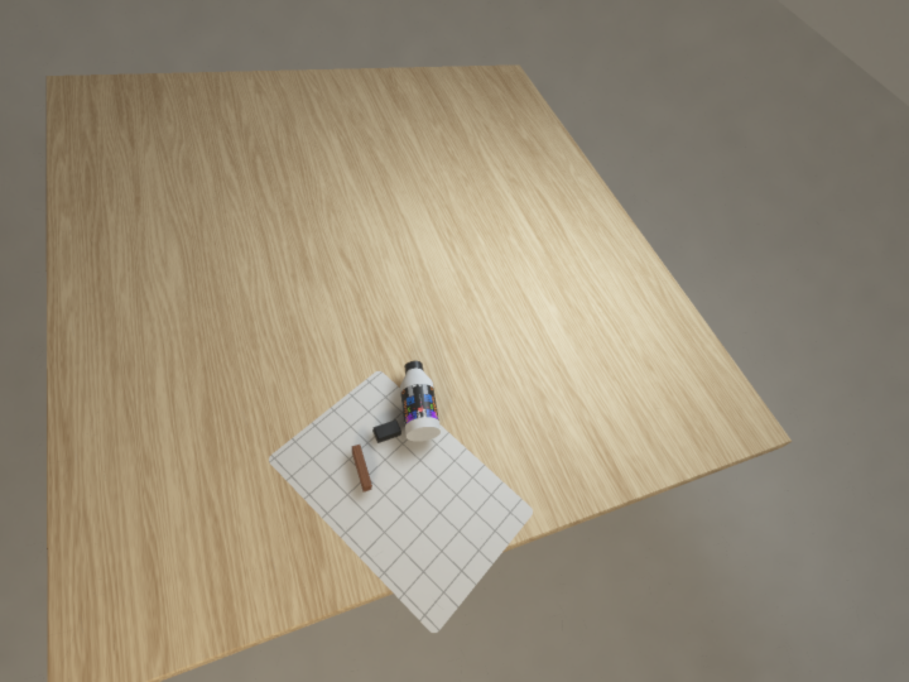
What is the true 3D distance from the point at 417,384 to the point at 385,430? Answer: 3.2 inches
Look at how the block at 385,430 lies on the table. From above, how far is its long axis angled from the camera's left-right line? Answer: 25°
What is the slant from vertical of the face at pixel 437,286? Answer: 90°
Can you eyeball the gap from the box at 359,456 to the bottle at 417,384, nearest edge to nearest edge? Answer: 2.6 inches
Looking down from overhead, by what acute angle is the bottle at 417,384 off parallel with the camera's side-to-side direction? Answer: 80°
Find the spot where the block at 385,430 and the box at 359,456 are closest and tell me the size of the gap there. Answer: 1.1 inches
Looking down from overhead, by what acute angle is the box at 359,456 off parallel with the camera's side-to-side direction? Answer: 69°
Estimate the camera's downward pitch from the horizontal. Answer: 54°
